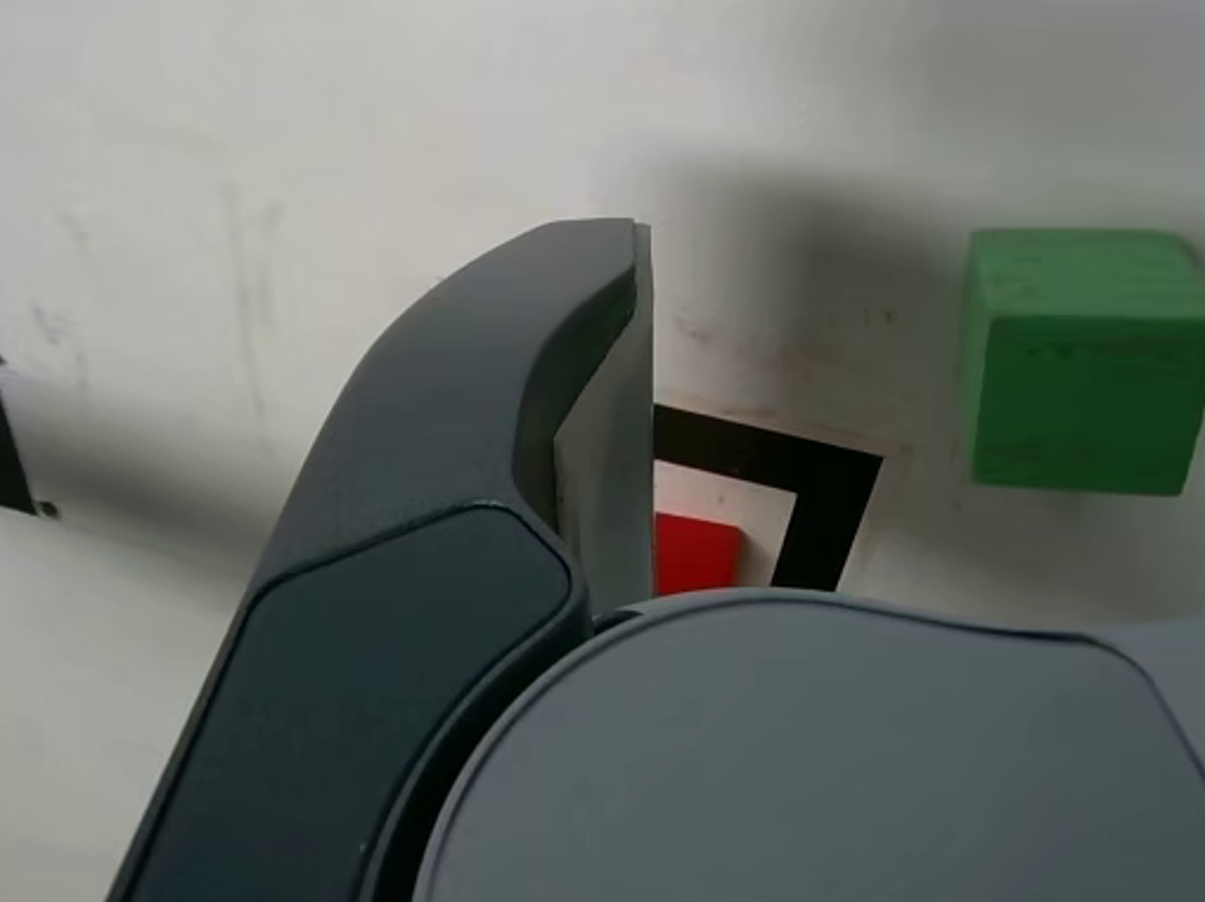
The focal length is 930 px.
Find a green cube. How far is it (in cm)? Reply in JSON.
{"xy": [1094, 327], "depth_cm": 16.6}
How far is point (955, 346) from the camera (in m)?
0.218
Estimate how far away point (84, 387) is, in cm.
29.4
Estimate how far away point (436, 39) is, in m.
0.207
